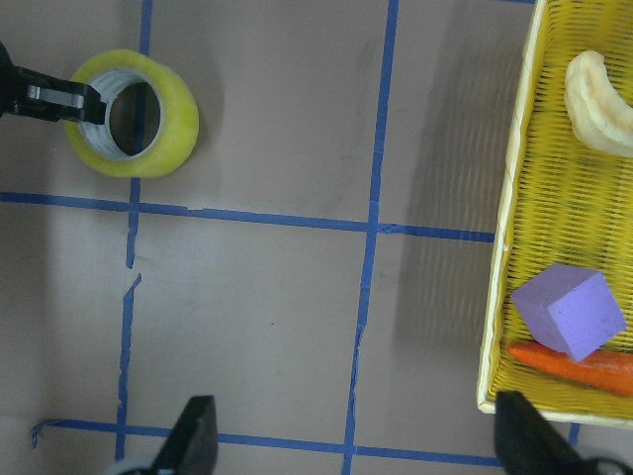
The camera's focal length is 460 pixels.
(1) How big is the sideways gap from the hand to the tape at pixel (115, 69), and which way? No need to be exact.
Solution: 20 centimeters left
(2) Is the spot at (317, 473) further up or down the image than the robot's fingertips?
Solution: down
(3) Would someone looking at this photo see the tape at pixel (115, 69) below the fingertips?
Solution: no
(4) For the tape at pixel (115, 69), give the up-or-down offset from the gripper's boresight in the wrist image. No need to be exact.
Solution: 18 centimeters up
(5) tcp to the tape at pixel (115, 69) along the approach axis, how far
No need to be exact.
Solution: 28 centimeters
